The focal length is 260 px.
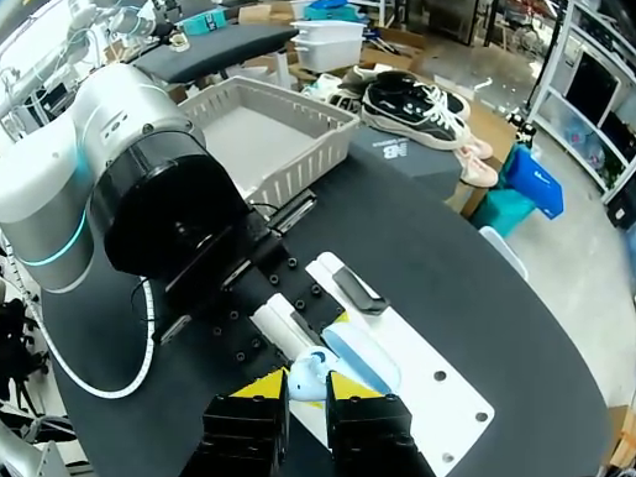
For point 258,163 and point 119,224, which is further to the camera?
point 258,163

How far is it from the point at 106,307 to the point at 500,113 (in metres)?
1.779

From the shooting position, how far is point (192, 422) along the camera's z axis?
8.74 inches

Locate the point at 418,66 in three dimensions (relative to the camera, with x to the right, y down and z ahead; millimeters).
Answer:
(909, -1609, 1880)

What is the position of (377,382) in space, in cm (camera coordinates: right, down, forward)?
(2.9, 6.7, 10.7)

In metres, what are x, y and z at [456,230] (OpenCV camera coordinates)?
(0.201, -0.017, 0.343)

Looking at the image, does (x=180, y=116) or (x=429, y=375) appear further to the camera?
(x=429, y=375)

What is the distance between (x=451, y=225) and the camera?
34.8 centimetres

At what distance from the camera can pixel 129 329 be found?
0.928 feet

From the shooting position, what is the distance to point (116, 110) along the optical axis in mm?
139

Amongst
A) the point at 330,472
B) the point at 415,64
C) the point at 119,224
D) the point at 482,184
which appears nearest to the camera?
the point at 119,224

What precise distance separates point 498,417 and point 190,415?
1.241ft

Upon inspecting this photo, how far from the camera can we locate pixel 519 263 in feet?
2.848

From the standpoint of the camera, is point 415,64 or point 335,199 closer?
point 335,199

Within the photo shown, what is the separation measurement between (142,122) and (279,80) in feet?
4.634

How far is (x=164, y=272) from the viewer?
12.2cm

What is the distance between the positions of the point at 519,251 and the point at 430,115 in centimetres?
110.8

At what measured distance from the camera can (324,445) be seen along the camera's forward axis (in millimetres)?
210

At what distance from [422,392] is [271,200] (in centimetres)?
29.8

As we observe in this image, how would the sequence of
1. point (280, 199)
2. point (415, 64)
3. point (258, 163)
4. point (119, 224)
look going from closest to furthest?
point (119, 224) → point (280, 199) → point (258, 163) → point (415, 64)

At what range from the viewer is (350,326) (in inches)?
4.67

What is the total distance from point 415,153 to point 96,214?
0.657m

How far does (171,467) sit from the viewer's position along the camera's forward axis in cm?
18.6
